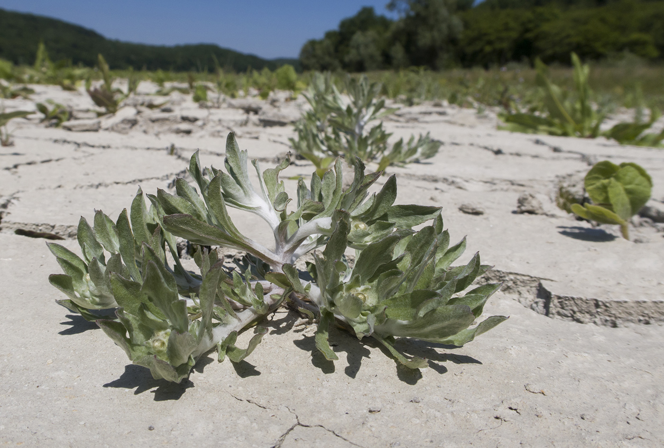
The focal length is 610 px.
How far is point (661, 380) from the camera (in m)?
0.184
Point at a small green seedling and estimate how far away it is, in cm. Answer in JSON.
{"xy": [560, 108], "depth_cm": 56.0}
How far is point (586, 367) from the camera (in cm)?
18.9
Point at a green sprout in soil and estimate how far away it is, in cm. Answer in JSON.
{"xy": [615, 194], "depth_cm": 28.4}
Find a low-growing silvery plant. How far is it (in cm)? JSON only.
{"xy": [272, 276], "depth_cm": 18.6}
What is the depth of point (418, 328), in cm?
17.4
